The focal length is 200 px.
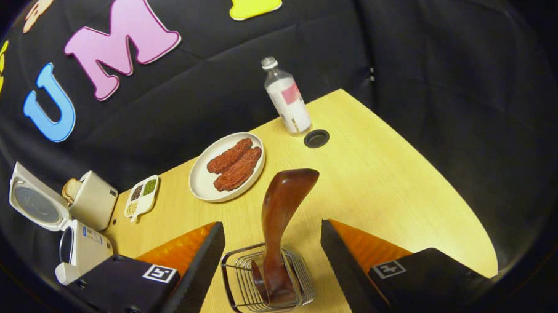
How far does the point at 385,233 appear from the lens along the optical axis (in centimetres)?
23.0

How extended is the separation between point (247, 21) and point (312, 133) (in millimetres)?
443

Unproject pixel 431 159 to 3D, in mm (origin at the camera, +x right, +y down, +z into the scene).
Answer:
(675, 37, 682)

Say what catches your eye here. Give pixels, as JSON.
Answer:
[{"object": "wire holder", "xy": [269, 281]}]

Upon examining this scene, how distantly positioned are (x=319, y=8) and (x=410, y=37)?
1.112 ft

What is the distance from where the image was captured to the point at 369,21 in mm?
521

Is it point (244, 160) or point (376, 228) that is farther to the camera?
point (244, 160)

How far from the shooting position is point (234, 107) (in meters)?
0.635

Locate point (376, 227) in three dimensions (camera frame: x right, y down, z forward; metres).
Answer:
(0.140, 0.119, 0.243)

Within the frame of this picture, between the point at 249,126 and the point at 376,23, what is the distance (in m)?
0.672

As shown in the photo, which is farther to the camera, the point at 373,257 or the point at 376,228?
the point at 376,228

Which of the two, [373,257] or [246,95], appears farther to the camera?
[246,95]

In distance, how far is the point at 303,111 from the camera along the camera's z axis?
0.428 meters

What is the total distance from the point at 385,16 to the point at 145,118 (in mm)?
931

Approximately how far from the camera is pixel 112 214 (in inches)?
20.53

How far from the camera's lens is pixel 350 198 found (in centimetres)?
29.6

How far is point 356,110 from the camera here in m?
0.440

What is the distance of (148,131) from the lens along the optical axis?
0.576 metres
